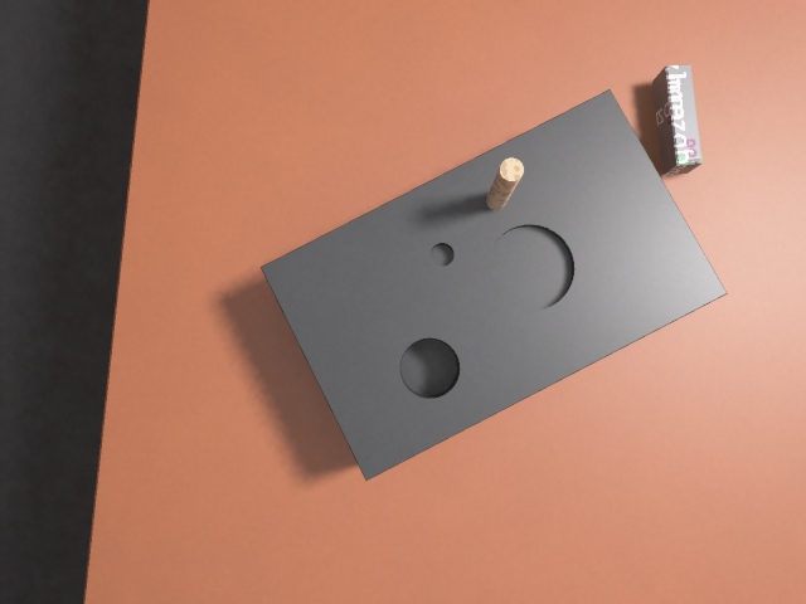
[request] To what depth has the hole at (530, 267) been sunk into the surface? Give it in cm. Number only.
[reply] 0.4
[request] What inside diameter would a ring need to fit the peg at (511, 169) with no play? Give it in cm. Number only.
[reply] 0.9
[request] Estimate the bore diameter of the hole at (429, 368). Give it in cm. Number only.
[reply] 2.7
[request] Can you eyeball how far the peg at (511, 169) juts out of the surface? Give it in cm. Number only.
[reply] 4.4
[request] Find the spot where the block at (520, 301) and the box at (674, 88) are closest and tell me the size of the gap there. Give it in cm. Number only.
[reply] 2.6
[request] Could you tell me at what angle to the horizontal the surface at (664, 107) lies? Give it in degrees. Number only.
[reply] 89
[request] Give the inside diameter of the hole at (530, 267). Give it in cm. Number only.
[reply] 3.9
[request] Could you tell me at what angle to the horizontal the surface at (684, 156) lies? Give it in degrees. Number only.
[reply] 2
